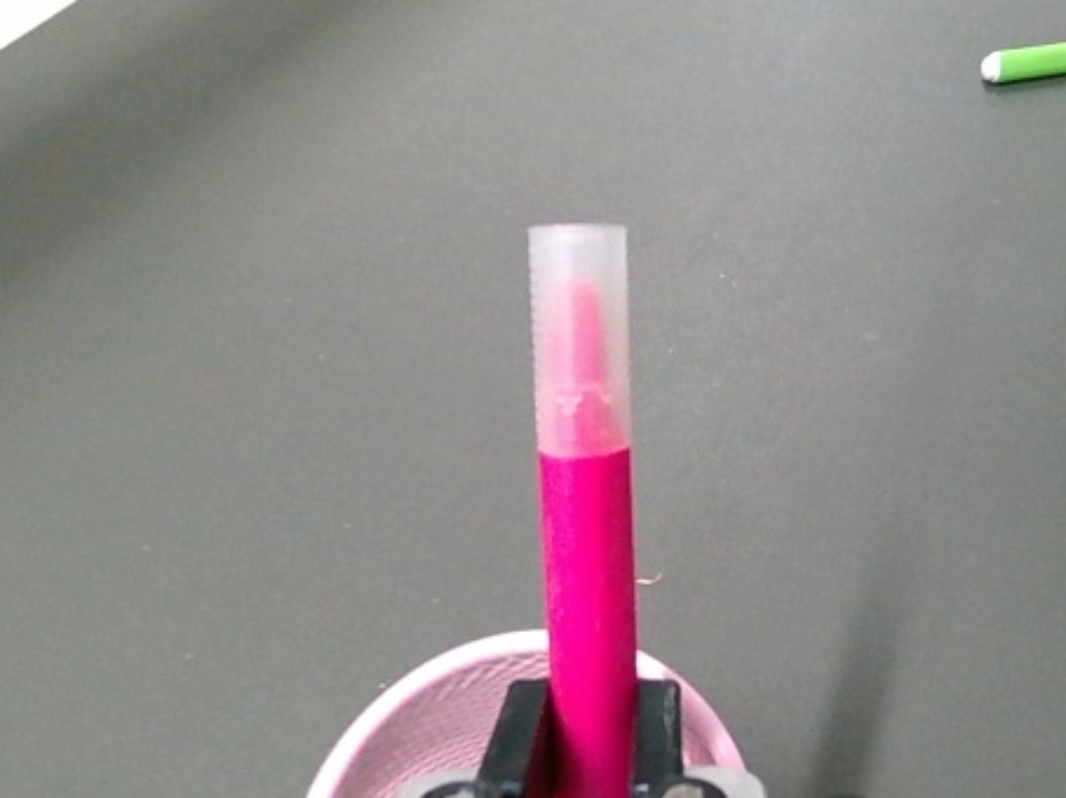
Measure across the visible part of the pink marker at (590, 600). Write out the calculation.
Real size ~ 1.5 cm
Edges: (546, 602), (635, 599)
Size in the image = sqrt((635 - 546)**2 + (602 - 599)**2) = 89 px
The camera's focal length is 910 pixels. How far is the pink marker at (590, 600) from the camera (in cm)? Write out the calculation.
Depth = focal length * real size / size in the image = 910 * 1.5 / 89 = 15.3 cm
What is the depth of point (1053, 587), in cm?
30.4
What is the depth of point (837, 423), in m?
0.353
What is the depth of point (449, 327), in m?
0.400
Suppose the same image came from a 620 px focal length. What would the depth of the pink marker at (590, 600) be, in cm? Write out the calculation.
Depth = focal length * real size / size in the image = 620 * 1.5 / 89 = 10.4 cm
